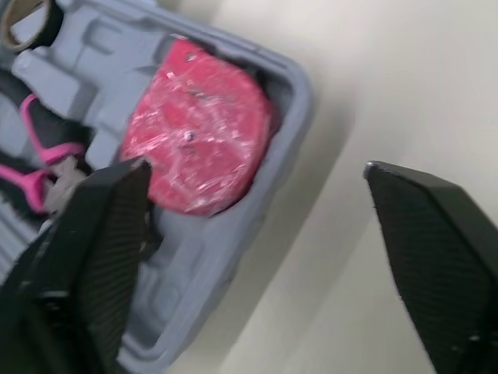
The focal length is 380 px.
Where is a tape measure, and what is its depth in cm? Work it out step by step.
Position in the image: (198, 136)
Edges: (160, 206), (236, 67)
Apparent span = √((236 - 160)² + (206 - 67)²) = 158 px
True span ≈ 5.6 cm
Depth = focal length × true span / apparent span = 380 × 5.6 / 158 = 13.5 cm
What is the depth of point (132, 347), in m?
0.134
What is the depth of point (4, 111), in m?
0.204
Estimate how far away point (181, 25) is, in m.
0.147
